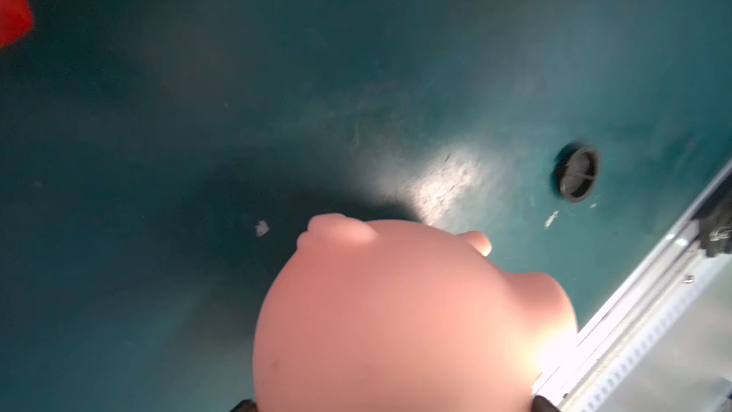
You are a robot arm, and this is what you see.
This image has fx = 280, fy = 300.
I'd like to know the vertical offset, gripper frame, from my fingers' line to the peach-pink piggy bank. Answer: up 1.1 inches
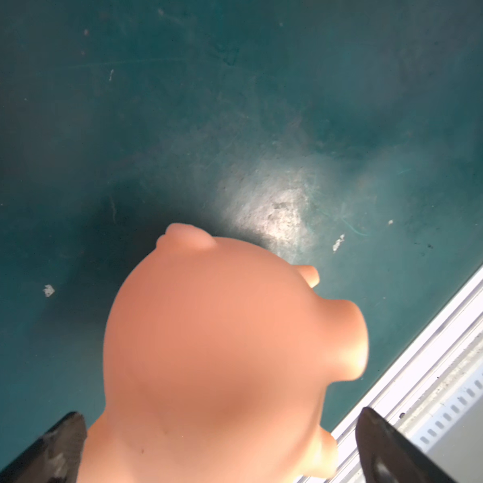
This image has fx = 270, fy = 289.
I'd like to know the vertical offset, gripper frame, from my fingers' line to the paler pink piggy bank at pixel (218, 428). Answer: down 0.5 inches
